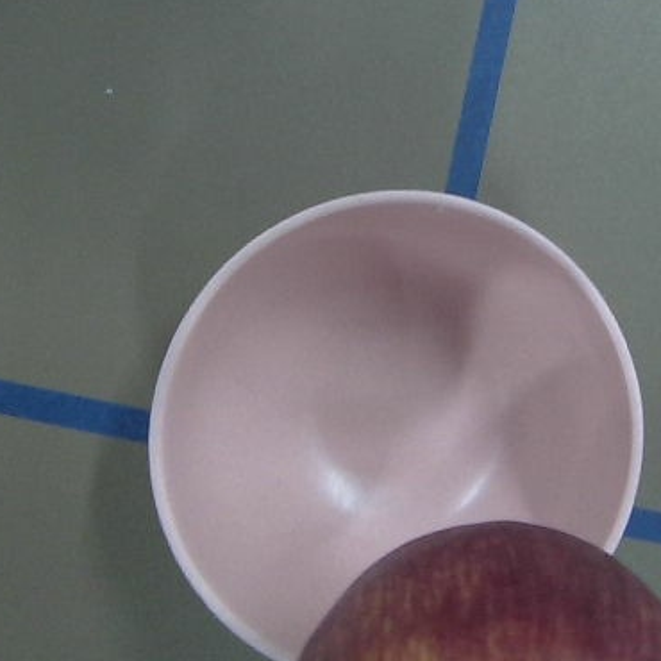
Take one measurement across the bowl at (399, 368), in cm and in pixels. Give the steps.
True size ~ 12.0 cm
Edges: (154, 489), (617, 323)
Size in the image = sqrt((617 - 154)**2 + (489 - 323)**2) = 492 px
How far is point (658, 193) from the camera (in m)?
0.26
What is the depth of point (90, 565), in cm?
24.9
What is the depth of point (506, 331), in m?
0.23
